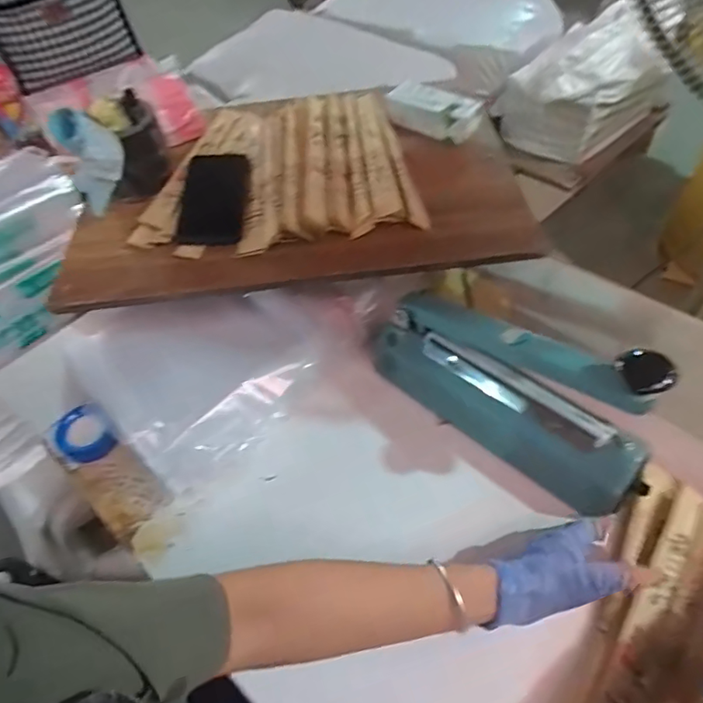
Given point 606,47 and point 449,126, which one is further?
point 606,47

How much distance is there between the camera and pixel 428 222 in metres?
0.62

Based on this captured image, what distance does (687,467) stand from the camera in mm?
592

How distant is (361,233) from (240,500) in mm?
334

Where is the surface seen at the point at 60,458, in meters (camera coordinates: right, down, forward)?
(-0.358, 0.132, 0.653)

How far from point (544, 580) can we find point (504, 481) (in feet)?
0.54

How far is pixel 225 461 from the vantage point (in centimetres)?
58.5

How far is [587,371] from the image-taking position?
472 millimetres

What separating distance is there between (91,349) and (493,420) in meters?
0.48

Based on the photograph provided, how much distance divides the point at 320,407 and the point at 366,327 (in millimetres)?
120

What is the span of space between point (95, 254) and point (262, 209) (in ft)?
0.72

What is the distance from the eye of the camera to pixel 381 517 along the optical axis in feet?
1.91

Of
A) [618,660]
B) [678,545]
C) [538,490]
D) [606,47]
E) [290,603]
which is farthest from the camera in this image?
[606,47]

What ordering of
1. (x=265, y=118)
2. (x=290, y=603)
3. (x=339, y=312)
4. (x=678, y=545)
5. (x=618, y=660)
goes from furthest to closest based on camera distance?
1. (x=265, y=118)
2. (x=339, y=312)
3. (x=678, y=545)
4. (x=618, y=660)
5. (x=290, y=603)

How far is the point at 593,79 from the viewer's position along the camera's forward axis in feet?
4.51

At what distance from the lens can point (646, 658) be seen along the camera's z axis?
442 millimetres

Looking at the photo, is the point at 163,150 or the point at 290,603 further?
the point at 163,150

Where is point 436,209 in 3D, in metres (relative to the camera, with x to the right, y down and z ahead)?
(0.100, -0.166, 0.623)

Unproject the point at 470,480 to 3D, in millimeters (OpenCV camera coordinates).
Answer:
(130, 141, 578)

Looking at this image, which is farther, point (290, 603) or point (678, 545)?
point (678, 545)

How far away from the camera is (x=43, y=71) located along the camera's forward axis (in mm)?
896

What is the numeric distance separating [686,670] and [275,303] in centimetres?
52.5

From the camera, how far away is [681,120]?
163.1 cm
